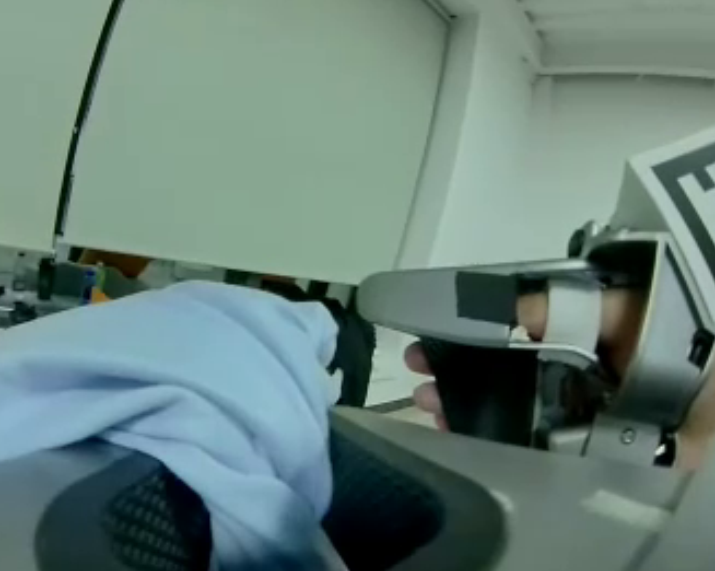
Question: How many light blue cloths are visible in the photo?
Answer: One cloth

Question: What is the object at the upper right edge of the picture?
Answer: It is a panel bearing a black-and-white printed marker pattern.

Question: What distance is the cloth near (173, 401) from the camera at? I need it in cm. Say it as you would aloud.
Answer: Seven centimetres

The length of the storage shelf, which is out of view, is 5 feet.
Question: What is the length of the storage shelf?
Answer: The storage shelf is 5 feet long.

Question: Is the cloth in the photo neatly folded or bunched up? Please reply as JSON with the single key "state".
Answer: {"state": "bunched up"}

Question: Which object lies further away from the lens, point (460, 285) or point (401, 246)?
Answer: Point (401, 246)

